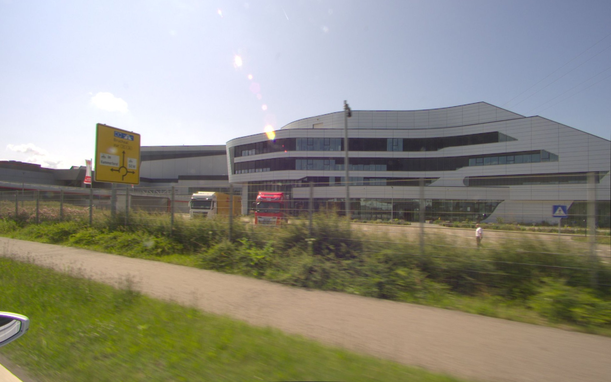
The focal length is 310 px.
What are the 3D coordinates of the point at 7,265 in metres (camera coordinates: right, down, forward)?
(-5.68, 1.25, 5.94)

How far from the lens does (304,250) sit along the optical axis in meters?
7.18

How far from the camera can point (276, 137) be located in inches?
2741

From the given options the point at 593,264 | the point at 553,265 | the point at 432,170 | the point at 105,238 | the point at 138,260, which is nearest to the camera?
the point at 593,264

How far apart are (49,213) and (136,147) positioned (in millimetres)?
4935

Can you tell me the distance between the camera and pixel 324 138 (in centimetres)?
6768

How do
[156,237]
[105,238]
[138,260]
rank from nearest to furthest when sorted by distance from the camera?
1. [138,260]
2. [156,237]
3. [105,238]

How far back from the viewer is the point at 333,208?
279 inches

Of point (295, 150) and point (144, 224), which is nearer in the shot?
point (144, 224)

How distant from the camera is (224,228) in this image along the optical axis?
8738 millimetres

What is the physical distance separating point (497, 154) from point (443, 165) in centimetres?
960

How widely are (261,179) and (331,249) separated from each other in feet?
217

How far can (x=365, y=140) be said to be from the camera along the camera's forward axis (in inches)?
2634

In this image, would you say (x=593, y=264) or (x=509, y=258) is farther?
(x=509, y=258)

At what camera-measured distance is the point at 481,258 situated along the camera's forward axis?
569cm

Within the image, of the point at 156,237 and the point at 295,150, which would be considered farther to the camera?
the point at 295,150

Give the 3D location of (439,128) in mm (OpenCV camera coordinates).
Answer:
(27684, -13567, 64855)

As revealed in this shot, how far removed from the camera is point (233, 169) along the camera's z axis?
7908 centimetres

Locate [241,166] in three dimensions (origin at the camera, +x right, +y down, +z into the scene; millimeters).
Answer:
(-15928, -7212, 76987)

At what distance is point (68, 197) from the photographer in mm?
13490

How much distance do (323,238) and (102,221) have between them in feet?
32.1

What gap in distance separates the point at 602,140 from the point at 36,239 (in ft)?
230

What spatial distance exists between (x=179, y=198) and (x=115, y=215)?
365cm
